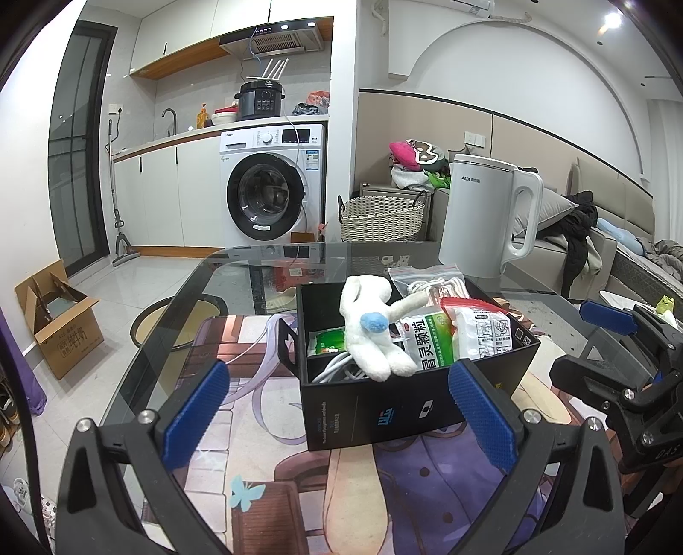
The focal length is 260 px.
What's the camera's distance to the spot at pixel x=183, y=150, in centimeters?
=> Estimated at 133.8 cm.
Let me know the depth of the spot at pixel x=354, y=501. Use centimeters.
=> Approximately 12.3 cm.
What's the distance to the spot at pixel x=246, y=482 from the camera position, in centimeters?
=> That's 12.9 cm.
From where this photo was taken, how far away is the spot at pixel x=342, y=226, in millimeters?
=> I'd estimate 1190 mm.
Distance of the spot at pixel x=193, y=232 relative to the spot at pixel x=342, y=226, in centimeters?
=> Straight line: 111.7 cm.
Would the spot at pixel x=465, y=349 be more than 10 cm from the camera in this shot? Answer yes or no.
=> Yes.
